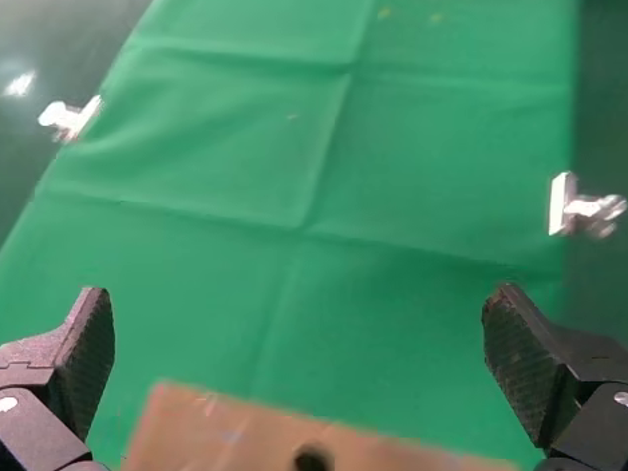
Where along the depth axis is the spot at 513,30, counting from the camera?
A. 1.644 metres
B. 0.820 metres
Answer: B
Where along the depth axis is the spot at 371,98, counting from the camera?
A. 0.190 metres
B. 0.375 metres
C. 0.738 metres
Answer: C
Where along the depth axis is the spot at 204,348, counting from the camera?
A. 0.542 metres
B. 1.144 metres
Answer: A
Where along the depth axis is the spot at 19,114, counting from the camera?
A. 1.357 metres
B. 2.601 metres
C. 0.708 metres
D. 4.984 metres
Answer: C
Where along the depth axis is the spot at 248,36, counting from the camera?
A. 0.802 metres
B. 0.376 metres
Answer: A
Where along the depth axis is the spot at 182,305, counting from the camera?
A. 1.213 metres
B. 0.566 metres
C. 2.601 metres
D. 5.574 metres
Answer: B
